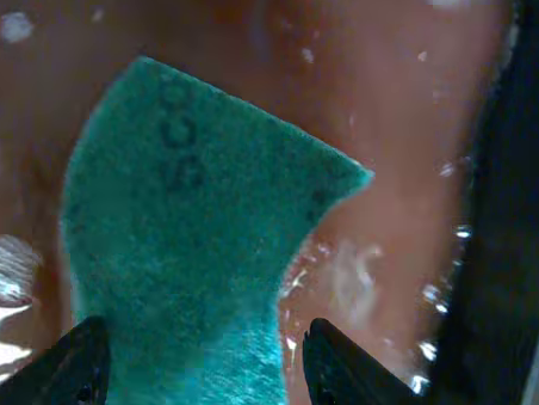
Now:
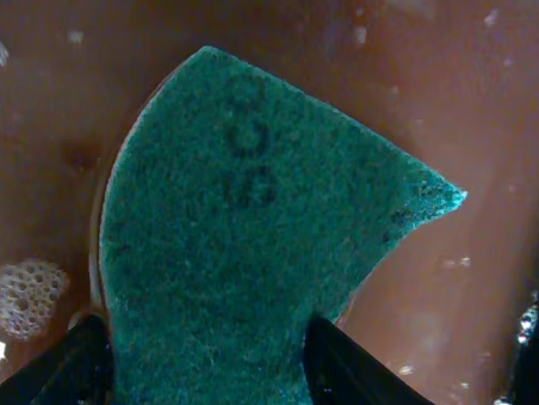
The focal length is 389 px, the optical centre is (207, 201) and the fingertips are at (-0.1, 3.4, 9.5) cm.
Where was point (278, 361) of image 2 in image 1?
[214, 324]
